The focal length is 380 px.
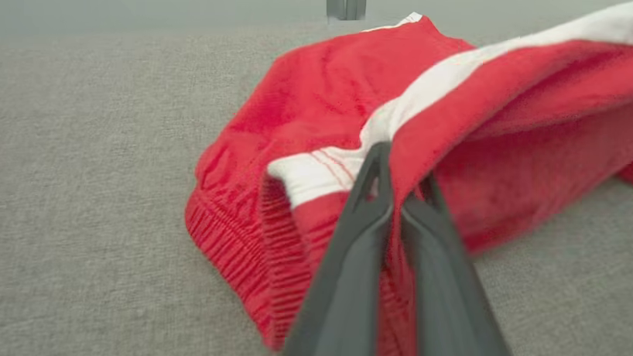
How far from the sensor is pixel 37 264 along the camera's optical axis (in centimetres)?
20.5

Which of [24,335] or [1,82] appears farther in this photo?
[1,82]

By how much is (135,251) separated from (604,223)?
0.851 ft

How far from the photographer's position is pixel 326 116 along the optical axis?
0.25 meters

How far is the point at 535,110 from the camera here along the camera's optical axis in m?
0.10

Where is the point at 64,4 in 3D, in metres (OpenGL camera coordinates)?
(-0.394, 0.274, -0.627)

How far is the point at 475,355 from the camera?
0.06 metres

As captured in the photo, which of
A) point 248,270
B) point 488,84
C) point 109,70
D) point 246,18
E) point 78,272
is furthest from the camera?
point 246,18

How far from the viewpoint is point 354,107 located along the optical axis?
0.25m

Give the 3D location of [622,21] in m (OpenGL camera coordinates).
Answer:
(0.091, 0.046, -0.093)

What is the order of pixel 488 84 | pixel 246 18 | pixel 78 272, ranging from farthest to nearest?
pixel 246 18, pixel 78 272, pixel 488 84

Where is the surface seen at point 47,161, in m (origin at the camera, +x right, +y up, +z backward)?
(-0.157, 0.011, -0.249)

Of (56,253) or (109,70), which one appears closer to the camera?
(56,253)

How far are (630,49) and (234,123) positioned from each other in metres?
0.20

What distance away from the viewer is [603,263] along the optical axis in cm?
18.8

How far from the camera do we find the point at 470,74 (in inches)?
3.51

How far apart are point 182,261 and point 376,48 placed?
210mm

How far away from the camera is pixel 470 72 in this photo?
3.53 inches

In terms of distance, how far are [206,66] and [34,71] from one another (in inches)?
5.13

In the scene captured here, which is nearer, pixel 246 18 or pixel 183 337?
pixel 183 337

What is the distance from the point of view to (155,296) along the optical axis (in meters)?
0.19

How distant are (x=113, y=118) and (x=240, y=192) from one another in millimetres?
132

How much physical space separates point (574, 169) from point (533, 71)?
85 mm
